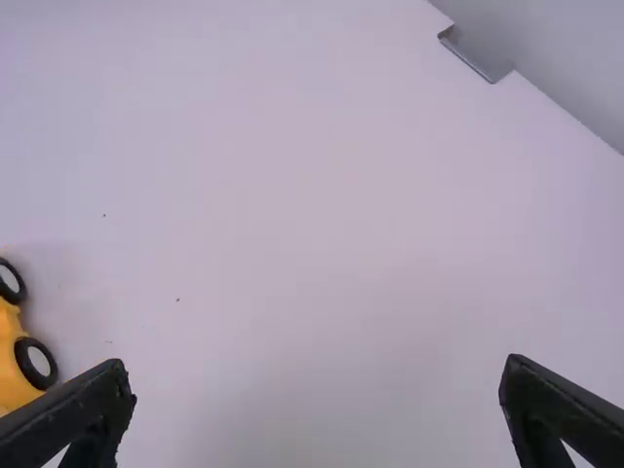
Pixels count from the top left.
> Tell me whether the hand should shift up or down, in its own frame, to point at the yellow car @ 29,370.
down
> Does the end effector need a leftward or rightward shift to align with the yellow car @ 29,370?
left
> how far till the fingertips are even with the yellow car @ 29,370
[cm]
5.9
